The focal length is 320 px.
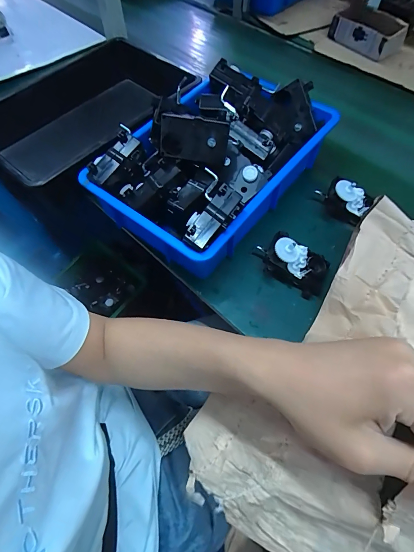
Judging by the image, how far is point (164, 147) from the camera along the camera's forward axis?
496 mm

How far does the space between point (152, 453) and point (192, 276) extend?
0.268 m

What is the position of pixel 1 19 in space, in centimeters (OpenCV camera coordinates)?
(-67.2, -84.2, 104.1)

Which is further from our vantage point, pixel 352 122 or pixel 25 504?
pixel 352 122

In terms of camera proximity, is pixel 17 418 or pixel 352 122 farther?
pixel 352 122

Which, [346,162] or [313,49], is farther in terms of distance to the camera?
[313,49]

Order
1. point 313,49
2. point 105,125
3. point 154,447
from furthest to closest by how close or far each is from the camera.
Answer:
point 313,49, point 105,125, point 154,447

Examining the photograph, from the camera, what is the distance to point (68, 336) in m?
0.330

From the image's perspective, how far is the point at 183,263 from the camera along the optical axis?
0.538 metres

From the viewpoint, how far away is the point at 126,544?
1.275 ft

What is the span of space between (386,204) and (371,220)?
0.028m

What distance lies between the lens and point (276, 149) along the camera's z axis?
593 millimetres

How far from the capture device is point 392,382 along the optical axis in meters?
0.182

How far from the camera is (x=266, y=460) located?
28.7 cm

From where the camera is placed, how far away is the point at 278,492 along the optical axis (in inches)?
10.63

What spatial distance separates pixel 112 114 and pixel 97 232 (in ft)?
1.697

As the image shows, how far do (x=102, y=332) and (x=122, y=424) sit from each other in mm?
166

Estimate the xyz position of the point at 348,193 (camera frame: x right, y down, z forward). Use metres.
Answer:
(0.248, -0.144, 0.556)

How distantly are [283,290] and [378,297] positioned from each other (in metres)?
0.136

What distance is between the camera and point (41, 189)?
1166 millimetres

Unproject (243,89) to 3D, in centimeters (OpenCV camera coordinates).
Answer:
(7.1, -35.9, 61.0)

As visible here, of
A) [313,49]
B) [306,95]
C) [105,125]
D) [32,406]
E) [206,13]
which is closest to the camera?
[32,406]

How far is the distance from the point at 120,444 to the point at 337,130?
753 mm
